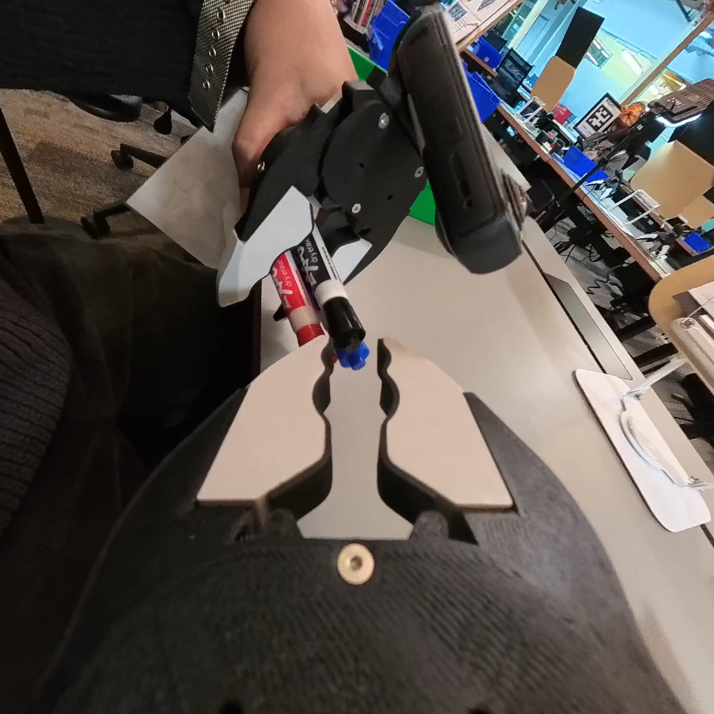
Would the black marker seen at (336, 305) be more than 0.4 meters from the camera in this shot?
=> No
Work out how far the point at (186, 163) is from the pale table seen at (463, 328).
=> 0.772 meters
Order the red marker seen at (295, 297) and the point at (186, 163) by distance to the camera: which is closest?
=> The red marker seen at (295, 297)
